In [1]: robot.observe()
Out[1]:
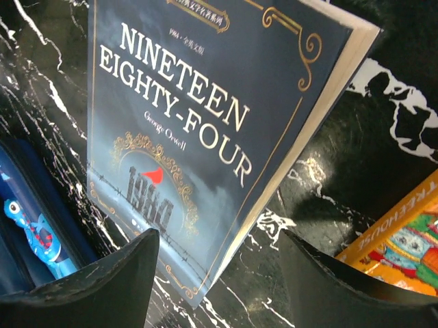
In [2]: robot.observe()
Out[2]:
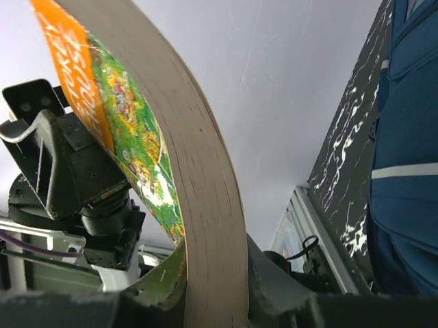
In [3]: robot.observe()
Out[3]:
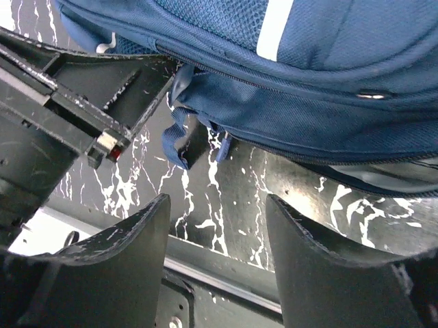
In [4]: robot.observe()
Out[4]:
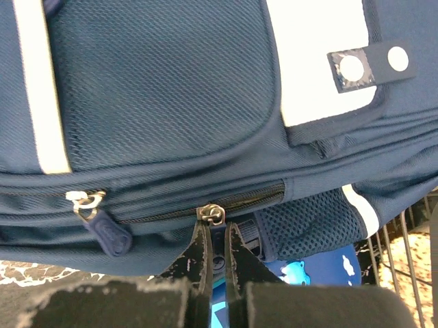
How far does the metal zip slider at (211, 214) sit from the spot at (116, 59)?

81 mm

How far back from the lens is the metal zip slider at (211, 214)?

124 mm

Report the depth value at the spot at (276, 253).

145 mm

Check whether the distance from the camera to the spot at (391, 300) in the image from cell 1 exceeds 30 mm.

yes

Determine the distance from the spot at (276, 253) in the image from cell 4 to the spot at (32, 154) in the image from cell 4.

125 mm

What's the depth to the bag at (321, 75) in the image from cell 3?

101 mm

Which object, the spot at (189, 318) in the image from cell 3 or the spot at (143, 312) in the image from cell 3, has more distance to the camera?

the spot at (189, 318) in the image from cell 3

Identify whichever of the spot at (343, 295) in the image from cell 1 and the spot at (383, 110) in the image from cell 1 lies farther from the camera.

the spot at (383, 110) in the image from cell 1

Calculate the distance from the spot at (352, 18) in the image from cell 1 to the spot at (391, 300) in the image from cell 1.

88 mm

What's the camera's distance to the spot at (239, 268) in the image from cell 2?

90 mm

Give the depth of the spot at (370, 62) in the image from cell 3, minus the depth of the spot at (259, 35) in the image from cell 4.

-42 mm

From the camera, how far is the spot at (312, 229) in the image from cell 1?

148 mm

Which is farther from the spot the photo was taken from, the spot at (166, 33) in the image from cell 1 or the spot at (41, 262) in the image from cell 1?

the spot at (41, 262) in the image from cell 1

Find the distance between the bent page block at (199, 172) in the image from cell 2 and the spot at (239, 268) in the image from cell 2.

35 mm

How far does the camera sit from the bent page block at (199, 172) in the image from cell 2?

91 mm

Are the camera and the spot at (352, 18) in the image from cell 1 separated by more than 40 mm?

yes

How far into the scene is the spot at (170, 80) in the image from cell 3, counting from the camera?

193 mm

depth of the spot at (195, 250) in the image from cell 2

89 mm

